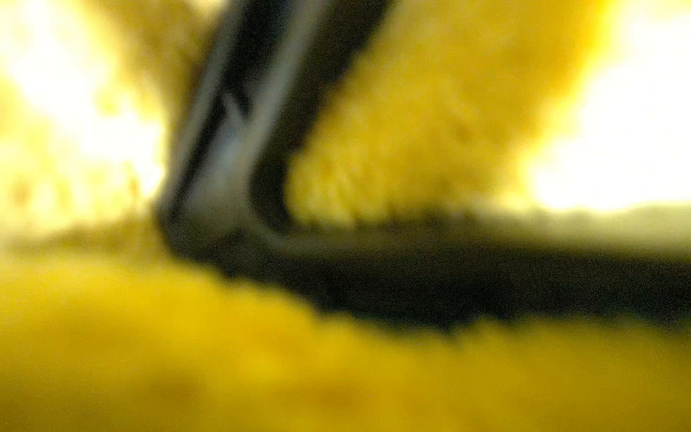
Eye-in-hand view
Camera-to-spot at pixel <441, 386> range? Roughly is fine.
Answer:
57 mm
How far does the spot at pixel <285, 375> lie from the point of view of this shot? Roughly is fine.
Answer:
56 mm
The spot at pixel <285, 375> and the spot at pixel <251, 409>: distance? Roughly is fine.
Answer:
9 mm
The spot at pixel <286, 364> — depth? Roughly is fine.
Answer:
58 mm
